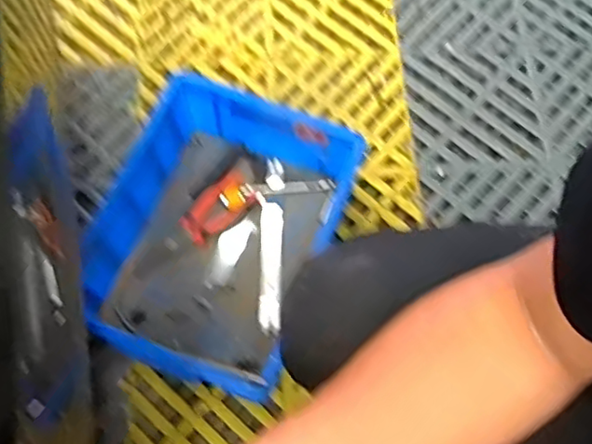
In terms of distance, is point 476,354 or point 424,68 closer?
point 476,354

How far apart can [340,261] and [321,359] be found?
3.05 inches

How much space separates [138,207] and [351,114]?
34.4 centimetres

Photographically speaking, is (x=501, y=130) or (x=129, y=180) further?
(x=501, y=130)

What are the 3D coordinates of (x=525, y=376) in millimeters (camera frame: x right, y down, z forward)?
(137, 92, 377)

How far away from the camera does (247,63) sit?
3.128ft

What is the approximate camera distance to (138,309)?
79.1 cm

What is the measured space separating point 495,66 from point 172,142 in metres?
0.51

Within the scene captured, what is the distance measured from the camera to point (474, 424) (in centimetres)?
37.8

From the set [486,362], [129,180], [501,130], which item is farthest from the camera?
[501,130]

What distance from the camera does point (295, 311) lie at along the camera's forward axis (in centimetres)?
48.2

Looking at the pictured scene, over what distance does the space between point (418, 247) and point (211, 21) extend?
642mm

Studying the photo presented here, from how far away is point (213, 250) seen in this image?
836 millimetres

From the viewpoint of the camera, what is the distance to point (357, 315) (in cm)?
48.1

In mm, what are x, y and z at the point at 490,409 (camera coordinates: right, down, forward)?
(117, 112, 378)

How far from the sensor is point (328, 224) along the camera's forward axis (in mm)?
860

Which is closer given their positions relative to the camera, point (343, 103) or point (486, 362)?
point (486, 362)

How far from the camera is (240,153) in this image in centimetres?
88.3

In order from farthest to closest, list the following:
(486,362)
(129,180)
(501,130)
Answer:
1. (501,130)
2. (129,180)
3. (486,362)

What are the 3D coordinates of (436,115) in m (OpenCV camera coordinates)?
(0.208, -0.158, 0.933)

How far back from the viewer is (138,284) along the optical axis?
0.80 metres

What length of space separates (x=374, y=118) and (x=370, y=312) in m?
0.51
